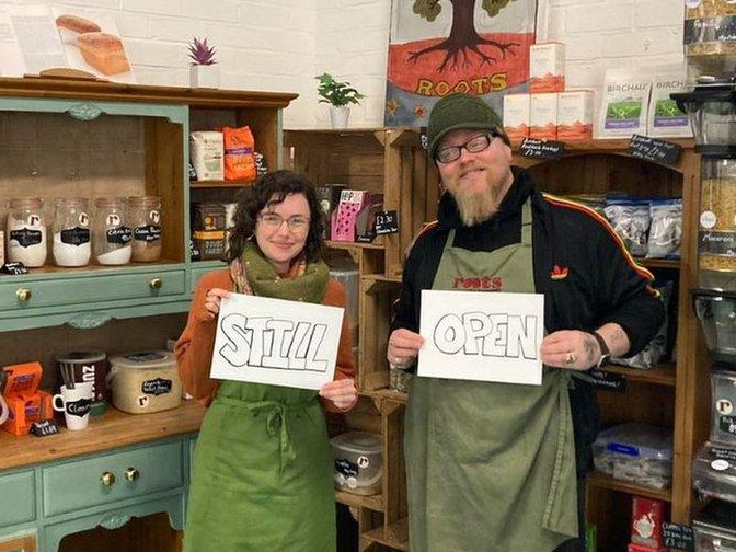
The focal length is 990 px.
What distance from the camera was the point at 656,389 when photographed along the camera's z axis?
312 centimetres

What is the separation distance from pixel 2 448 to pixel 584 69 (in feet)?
7.21

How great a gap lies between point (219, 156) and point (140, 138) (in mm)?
319

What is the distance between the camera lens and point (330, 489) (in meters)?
2.76

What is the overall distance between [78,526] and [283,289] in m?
1.10

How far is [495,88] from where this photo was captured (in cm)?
349

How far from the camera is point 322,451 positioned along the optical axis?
8.98 feet

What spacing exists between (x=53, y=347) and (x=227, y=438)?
1055 mm

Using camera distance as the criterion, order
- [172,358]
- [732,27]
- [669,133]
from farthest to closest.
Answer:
[172,358], [669,133], [732,27]

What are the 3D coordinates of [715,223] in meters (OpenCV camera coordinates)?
(0.85, -0.13, 2.43)

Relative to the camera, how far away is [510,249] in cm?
241

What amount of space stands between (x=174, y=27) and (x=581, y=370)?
212cm

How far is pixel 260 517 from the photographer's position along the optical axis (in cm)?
261

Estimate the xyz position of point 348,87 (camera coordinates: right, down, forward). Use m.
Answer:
(-0.08, -0.76, 3.97)

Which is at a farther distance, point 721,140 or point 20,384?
point 20,384

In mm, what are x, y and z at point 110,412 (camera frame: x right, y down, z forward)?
(-880, 465, 3367)

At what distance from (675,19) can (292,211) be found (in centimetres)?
140

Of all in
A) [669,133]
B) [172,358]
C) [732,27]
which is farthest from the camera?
[172,358]

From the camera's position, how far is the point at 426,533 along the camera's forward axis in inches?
98.4

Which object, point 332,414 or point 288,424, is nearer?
point 288,424

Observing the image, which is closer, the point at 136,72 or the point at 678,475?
the point at 678,475

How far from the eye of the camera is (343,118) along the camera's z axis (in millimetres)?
3687

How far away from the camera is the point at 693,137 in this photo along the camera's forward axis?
2.61 meters
